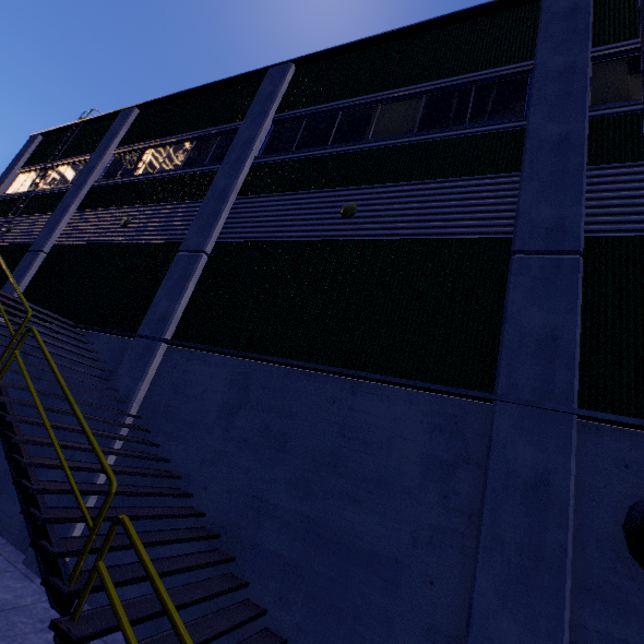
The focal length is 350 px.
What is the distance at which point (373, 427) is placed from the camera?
5.59 metres

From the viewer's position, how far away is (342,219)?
7.90 m

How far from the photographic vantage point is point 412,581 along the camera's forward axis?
177 inches

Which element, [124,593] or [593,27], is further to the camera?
[593,27]

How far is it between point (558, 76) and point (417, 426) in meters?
7.46

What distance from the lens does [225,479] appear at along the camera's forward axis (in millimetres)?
6217

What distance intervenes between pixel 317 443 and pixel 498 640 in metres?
3.27

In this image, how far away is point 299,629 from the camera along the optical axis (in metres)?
4.77

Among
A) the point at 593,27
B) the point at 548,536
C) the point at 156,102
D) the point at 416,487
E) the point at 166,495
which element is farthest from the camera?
the point at 156,102

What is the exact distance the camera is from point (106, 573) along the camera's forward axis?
11.1ft

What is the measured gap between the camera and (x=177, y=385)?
7.66 meters

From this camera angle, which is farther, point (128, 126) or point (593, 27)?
point (128, 126)

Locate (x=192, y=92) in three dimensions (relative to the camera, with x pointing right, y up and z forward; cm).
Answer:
(-499, 888, 1385)

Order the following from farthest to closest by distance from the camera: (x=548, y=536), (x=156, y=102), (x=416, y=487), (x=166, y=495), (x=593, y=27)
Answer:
(x=156, y=102)
(x=593, y=27)
(x=166, y=495)
(x=416, y=487)
(x=548, y=536)

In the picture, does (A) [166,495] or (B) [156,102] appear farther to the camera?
(B) [156,102]

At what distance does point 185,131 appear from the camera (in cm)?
1295

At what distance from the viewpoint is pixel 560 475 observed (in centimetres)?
422

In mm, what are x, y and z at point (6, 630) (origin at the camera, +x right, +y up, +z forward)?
(-4584, -4487, 5063)

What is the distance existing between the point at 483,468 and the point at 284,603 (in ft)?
11.3

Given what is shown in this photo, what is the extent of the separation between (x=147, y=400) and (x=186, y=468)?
6.69ft

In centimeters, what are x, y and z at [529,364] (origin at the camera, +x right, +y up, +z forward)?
(297, -61, 491)

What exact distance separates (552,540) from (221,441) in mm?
5314

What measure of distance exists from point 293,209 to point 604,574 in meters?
8.44
